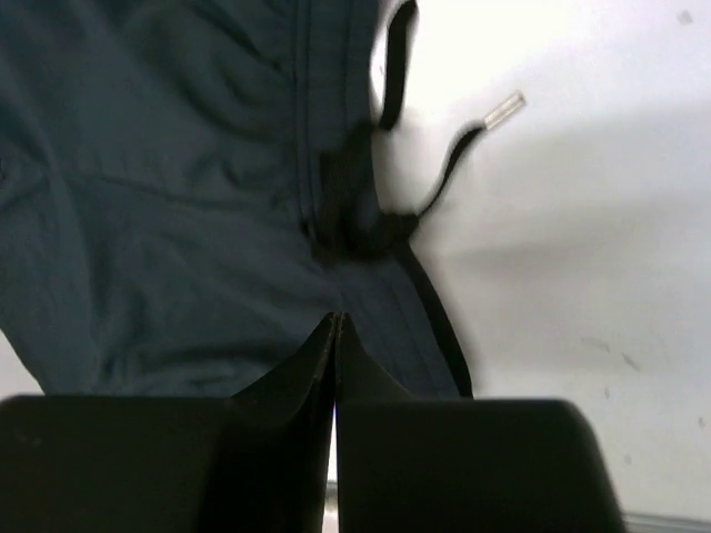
**What is the depth gap between the gripper fingertips and the thin drawstring seen at (x=450, y=167), along the approach direction only, in millimetres?**
Around 104 millimeters to go.

**side-to-side offset of the thin drawstring seen at (x=450, y=167) from fingertips
In millimetres, please.**
Roughly 55 millimeters right for the thin drawstring seen at (x=450, y=167).

